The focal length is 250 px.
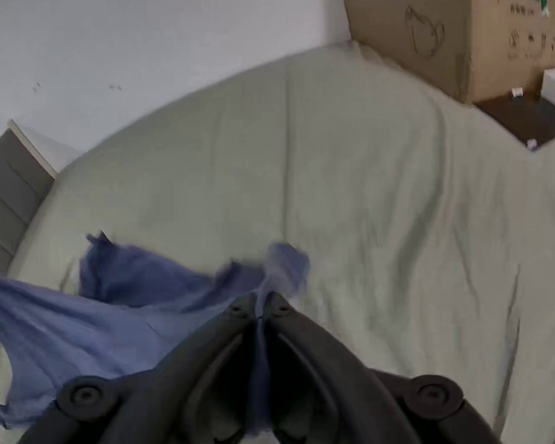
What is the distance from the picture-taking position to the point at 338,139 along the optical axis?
413mm

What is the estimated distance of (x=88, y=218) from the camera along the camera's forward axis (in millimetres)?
506

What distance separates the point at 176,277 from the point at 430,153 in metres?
0.43

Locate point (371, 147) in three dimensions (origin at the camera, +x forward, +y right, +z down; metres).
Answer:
(0.380, 0.158, -0.120)

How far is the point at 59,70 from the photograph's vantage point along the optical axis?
0.57 m

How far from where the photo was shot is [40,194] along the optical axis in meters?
0.77

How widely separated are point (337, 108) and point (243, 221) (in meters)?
0.31

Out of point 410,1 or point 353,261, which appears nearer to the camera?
point 353,261

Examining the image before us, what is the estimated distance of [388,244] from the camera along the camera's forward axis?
0.927 feet

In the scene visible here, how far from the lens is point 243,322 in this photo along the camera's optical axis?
0.09 metres

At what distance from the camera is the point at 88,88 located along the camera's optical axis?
669 mm

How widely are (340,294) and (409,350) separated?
100mm

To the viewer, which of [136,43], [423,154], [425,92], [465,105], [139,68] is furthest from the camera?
[139,68]

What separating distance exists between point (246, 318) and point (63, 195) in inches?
37.83

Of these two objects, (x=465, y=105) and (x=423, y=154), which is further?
(x=465, y=105)

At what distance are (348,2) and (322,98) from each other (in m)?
0.51

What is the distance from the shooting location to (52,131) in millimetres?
741

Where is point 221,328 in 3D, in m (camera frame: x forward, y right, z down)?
(0.084, -0.020, 0.039)

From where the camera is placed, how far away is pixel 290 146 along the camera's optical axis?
0.44 meters

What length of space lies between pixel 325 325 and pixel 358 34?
2.982 feet

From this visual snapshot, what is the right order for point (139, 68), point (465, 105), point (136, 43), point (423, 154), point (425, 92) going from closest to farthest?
point (423, 154) < point (465, 105) < point (425, 92) < point (136, 43) < point (139, 68)

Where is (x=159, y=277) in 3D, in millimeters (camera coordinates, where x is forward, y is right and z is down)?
(344, -178, 88)

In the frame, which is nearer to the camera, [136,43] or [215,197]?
[215,197]
